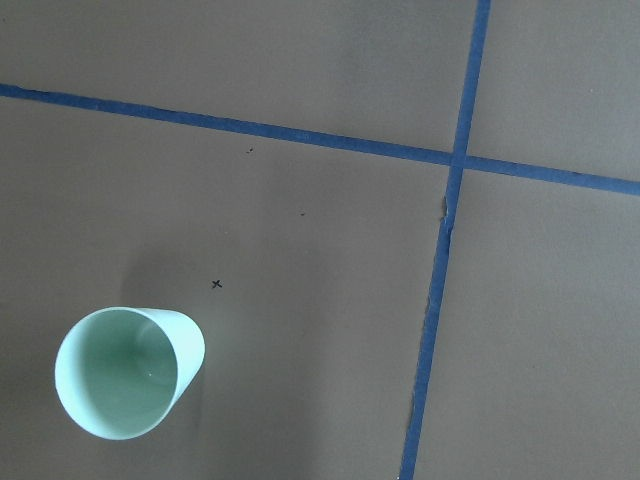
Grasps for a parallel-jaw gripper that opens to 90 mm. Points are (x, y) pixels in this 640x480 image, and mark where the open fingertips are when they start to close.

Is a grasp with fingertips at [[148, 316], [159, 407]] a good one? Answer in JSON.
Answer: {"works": false, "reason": "too_narrow"}

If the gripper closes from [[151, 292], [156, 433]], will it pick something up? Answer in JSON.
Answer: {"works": true}

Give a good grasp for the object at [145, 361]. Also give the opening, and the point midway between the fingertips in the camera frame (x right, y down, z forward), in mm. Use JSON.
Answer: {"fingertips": [[128, 297], [180, 414]], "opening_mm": 90, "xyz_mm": [-118, 82, 326]}

